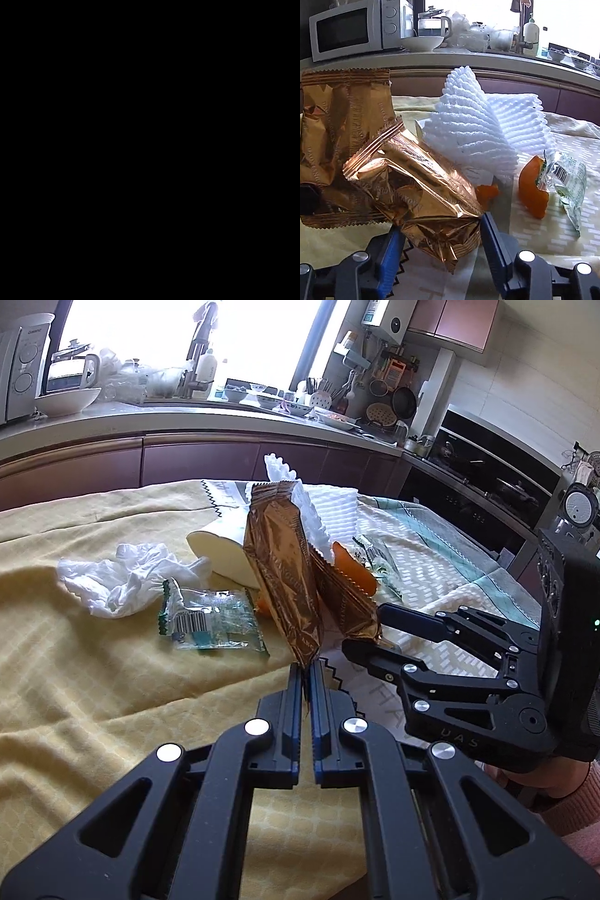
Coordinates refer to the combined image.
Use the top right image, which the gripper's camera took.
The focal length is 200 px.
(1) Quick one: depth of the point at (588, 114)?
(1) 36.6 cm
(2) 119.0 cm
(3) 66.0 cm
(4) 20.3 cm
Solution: (3)
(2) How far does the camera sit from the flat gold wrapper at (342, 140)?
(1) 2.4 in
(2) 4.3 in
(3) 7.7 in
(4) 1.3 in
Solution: (2)
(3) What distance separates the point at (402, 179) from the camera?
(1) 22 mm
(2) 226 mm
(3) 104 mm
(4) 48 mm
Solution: (3)
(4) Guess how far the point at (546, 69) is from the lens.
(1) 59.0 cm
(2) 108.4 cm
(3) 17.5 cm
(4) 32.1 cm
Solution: (1)
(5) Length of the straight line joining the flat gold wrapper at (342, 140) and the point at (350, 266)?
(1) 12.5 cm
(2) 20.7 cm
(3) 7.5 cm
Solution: (3)
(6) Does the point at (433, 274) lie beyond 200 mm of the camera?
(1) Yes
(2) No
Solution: (2)
